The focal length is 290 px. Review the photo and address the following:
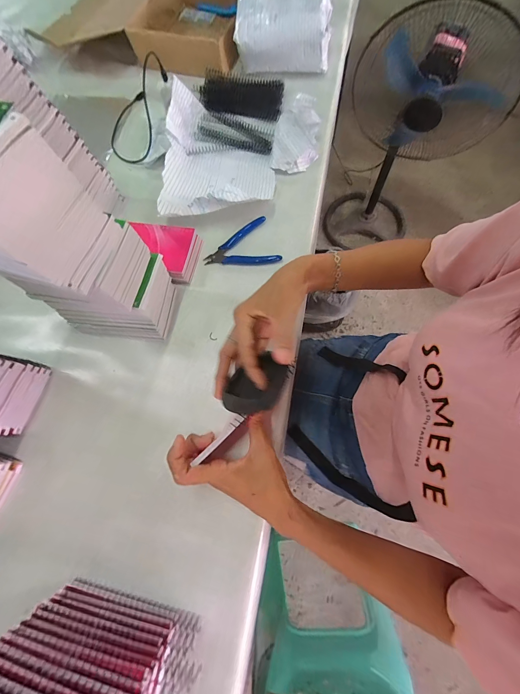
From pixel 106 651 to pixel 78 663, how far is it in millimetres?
23

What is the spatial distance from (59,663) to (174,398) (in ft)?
0.793

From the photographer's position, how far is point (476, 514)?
22.7 cm

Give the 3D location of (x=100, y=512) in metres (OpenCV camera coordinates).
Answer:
(-0.191, 0.196, 0.389)

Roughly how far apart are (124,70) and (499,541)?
3.175 feet

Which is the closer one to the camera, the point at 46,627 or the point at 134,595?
the point at 46,627

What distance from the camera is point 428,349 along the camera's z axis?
11.58 inches

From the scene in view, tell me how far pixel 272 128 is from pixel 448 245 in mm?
405

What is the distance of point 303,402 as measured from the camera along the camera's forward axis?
583 mm

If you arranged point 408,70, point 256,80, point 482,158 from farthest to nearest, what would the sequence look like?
point 482,158, point 408,70, point 256,80

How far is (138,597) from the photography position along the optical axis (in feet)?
1.184

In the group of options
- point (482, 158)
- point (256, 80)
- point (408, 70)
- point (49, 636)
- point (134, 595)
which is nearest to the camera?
point (49, 636)

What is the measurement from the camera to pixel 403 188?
1293 millimetres

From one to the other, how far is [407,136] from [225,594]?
1041 mm

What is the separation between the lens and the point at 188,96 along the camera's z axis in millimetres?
519

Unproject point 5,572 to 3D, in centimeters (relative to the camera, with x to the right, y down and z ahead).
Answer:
(-28.8, 25.2, 38.1)

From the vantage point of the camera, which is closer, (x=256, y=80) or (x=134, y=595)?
(x=134, y=595)

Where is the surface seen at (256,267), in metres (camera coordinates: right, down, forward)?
(-0.003, -0.129, 0.455)

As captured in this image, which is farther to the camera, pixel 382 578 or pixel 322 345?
pixel 322 345

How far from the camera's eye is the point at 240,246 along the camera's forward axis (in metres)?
0.465

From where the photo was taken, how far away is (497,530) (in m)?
0.213

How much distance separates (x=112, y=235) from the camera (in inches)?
12.12

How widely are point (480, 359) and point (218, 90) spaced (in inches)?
25.22
